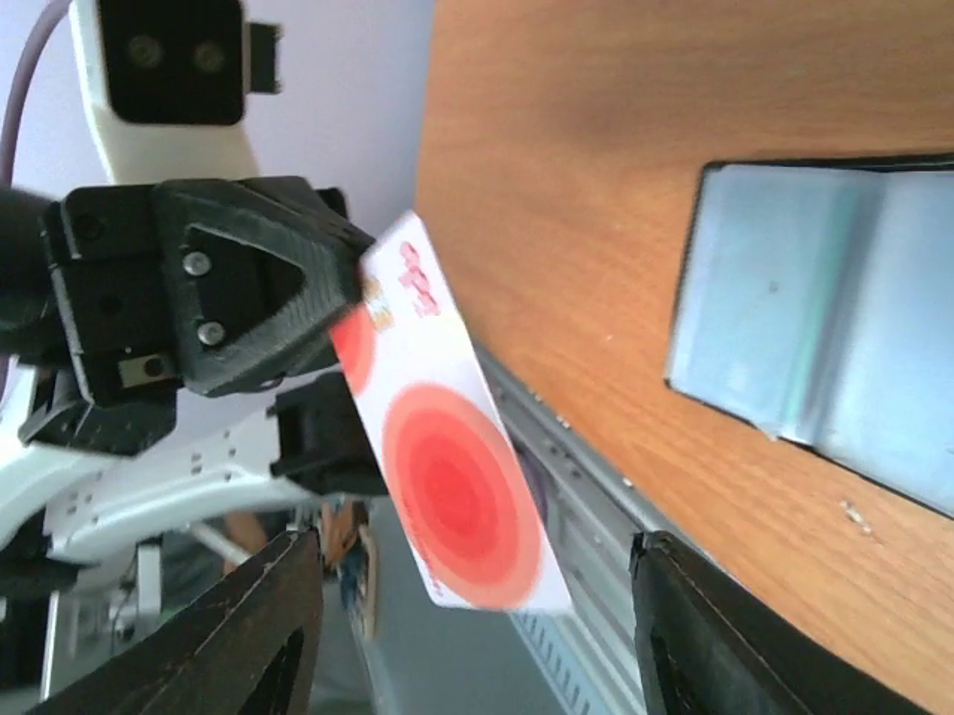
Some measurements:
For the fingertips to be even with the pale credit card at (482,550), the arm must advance 29 millimeters.
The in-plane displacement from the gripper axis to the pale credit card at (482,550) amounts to 1 millimeter right and 26 millimeters down.
